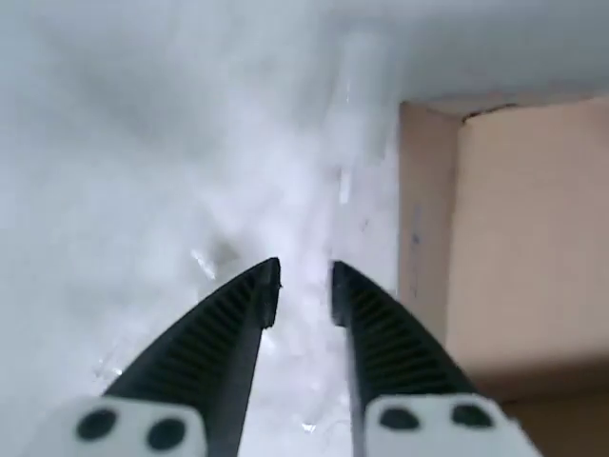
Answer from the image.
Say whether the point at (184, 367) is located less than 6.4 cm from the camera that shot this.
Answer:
no
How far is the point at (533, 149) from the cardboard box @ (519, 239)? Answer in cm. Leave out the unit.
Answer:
4.1
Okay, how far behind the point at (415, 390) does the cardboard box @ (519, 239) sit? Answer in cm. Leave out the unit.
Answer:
11.1
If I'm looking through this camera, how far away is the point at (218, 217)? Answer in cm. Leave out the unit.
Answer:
16.9
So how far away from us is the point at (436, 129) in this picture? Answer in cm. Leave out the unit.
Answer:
17.1
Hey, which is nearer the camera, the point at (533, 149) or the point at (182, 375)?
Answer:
point at (182, 375)
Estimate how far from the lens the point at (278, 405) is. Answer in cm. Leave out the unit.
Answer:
21.0
